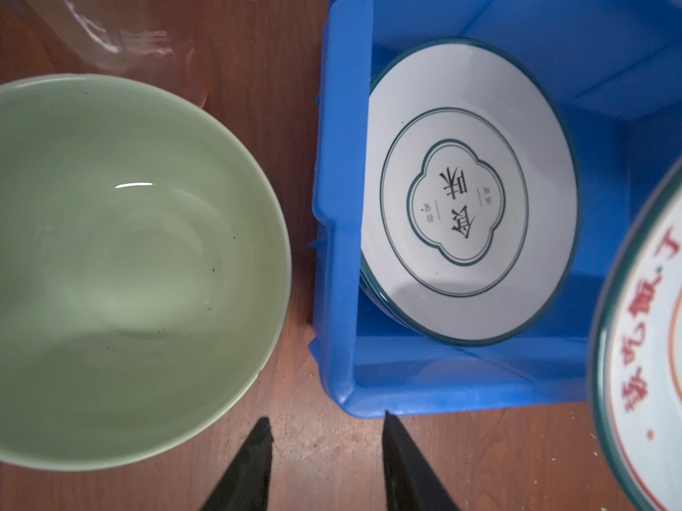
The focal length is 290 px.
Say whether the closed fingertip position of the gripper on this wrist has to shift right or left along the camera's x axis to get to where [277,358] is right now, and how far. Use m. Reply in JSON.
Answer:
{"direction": "left", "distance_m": 0.041}

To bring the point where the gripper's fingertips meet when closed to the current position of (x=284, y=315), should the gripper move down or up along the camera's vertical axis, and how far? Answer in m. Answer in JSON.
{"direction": "up", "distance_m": 0.027}

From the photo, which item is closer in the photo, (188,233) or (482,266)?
(188,233)

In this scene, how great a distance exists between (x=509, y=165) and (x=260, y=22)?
215 millimetres

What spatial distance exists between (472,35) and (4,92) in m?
0.287

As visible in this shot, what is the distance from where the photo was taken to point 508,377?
14.9 centimetres

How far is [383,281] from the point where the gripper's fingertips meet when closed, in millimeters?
108

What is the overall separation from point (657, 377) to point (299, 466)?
0.205m

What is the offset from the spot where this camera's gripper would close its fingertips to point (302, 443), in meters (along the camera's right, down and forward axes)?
(-0.024, 0.075, 0.113)

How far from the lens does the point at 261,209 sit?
0.495 feet

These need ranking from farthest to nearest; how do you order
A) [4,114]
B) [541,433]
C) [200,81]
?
1. [541,433]
2. [200,81]
3. [4,114]

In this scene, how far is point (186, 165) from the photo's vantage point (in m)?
0.166

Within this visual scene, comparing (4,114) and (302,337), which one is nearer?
(4,114)

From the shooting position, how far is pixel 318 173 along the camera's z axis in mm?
124

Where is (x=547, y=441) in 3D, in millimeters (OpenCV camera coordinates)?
(198, 167, 278)

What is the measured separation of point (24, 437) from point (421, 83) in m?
0.277

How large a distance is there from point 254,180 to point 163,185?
0.081 metres

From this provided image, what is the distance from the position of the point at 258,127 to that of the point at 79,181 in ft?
0.365

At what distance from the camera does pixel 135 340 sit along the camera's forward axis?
6.87 inches

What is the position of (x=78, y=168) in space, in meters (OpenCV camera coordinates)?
(-0.140, -0.043, 0.149)

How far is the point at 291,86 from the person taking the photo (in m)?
0.219

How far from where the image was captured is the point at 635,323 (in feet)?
0.387

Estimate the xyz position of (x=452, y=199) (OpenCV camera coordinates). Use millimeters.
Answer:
(82, -39, 219)

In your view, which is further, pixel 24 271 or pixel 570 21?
pixel 570 21

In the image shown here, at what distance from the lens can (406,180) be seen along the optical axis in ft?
0.674

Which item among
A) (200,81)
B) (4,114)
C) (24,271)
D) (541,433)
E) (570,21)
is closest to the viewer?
(4,114)

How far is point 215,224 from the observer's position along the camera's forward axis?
0.193 metres
